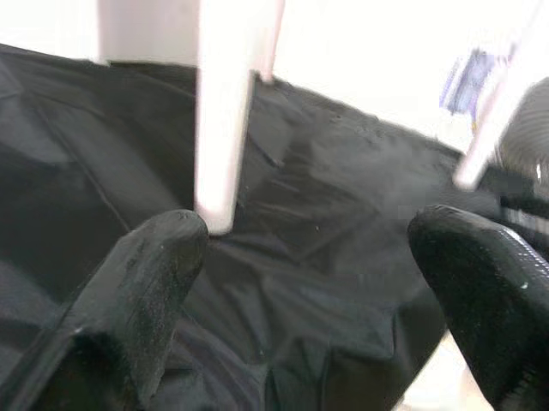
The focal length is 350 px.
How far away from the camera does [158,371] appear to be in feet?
0.237

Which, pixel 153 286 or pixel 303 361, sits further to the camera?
pixel 303 361

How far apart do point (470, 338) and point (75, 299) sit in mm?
77

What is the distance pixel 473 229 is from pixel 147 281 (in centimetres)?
6.8

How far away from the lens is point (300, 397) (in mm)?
177

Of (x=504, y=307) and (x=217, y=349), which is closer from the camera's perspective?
(x=504, y=307)

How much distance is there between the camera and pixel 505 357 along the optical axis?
2.46 inches

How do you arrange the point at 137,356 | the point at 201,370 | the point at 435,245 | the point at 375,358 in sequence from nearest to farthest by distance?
the point at 137,356 < the point at 435,245 < the point at 201,370 < the point at 375,358

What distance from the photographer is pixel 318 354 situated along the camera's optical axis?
0.198 m

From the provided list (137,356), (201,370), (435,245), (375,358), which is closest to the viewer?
(137,356)

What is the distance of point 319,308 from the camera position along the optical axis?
22.4cm

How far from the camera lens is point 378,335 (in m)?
0.237

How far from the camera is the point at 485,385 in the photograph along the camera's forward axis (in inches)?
2.69

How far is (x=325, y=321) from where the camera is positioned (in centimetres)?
21.8

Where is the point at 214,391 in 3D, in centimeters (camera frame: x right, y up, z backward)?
(-2.9, -8.5, -15.7)

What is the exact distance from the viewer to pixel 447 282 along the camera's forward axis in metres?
0.081

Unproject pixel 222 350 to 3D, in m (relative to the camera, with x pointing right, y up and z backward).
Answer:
(-0.028, -0.074, -0.175)

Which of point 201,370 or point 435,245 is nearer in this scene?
point 435,245

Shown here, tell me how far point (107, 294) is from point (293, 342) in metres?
0.155

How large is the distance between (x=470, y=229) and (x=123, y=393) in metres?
0.075

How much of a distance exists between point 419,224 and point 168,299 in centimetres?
6.6

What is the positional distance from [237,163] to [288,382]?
14.4 centimetres

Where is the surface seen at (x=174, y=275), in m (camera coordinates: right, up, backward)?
(-0.023, -0.015, -0.076)
